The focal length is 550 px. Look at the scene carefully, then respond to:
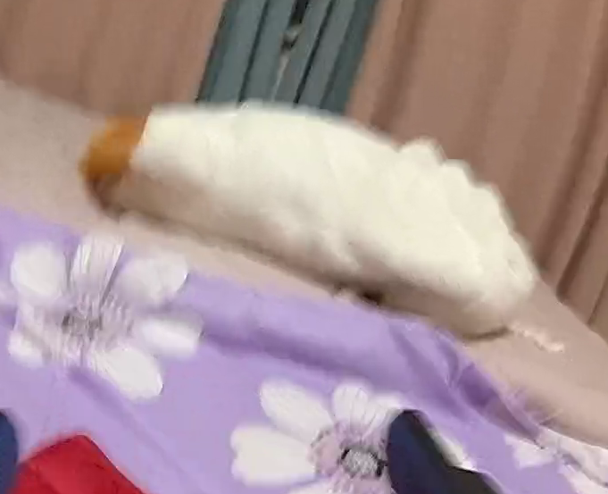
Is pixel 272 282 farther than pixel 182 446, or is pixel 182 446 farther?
pixel 272 282

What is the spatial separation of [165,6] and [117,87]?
0.24m

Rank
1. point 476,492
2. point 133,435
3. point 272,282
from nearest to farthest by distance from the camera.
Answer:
point 476,492, point 133,435, point 272,282

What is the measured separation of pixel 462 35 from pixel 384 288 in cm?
95.2

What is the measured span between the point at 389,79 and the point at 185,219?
852mm

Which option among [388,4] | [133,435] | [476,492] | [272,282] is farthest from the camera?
[388,4]

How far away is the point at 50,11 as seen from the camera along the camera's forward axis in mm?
1247

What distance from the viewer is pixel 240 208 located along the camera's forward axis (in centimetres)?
65.5

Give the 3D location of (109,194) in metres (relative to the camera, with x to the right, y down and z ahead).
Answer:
(-0.268, -0.075, 0.728)

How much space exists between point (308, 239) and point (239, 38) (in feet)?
2.74

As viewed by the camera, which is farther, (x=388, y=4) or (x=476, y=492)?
(x=388, y=4)

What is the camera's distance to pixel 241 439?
0.44 metres

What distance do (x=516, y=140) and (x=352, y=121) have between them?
462 millimetres

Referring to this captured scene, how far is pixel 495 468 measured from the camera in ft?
1.67

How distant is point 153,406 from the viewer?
43.1cm

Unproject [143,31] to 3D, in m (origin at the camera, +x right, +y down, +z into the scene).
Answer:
(-0.391, -0.555, 1.284)

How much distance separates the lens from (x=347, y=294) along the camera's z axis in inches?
25.76

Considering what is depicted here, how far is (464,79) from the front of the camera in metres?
1.35

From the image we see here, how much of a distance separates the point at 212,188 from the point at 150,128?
107 mm

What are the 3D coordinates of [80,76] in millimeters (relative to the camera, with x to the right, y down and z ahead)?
(-567, -455, 1304)

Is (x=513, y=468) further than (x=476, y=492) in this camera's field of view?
Yes

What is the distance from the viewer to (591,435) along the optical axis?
61.3 centimetres

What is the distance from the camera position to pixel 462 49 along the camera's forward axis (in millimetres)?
1327
